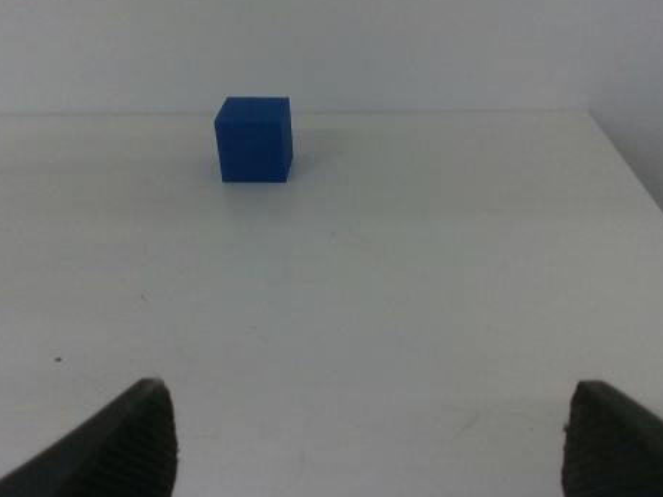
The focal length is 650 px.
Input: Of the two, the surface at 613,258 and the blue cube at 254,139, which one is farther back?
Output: The blue cube at 254,139
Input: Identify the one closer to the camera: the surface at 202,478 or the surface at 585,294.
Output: The surface at 202,478
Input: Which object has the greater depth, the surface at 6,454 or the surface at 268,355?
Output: The surface at 268,355
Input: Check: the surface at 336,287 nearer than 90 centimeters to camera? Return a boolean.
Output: True
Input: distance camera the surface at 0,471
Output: 29.4 centimeters
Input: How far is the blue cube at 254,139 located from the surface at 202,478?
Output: 27.9 centimeters
